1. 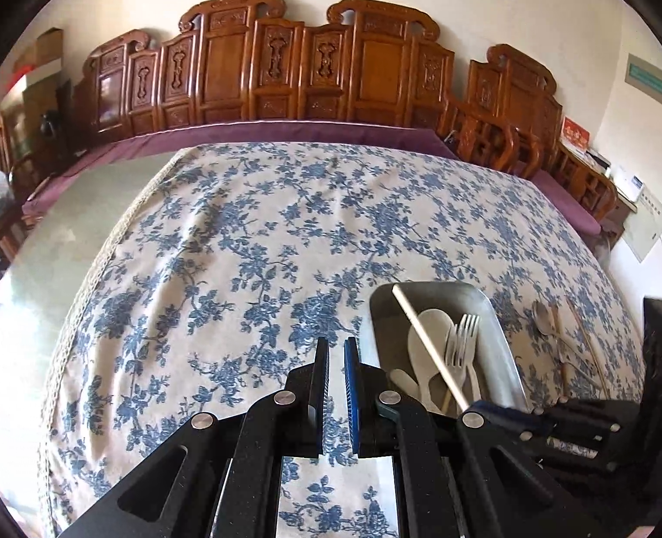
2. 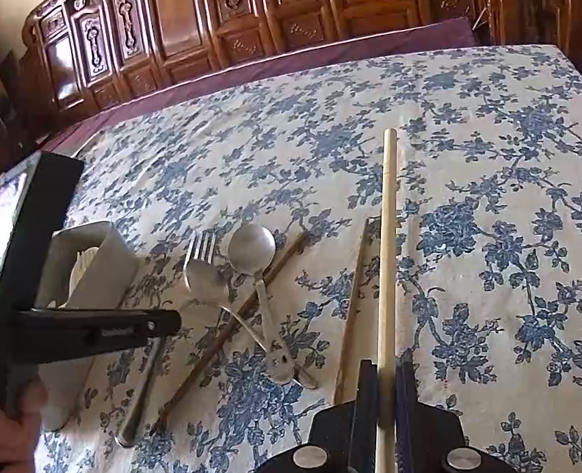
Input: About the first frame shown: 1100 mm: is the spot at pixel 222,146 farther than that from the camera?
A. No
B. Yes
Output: A
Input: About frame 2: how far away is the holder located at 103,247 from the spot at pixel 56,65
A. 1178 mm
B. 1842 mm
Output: B
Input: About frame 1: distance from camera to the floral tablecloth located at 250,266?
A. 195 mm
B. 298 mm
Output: B
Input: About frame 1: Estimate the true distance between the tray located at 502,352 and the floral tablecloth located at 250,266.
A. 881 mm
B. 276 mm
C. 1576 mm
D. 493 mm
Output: B
